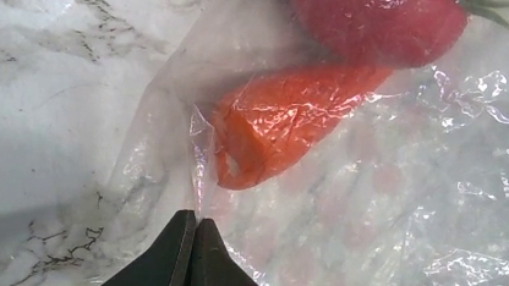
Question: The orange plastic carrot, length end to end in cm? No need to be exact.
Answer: 7 cm

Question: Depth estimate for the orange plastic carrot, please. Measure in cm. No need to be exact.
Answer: 16 cm

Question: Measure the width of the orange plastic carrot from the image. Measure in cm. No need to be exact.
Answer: 3 cm

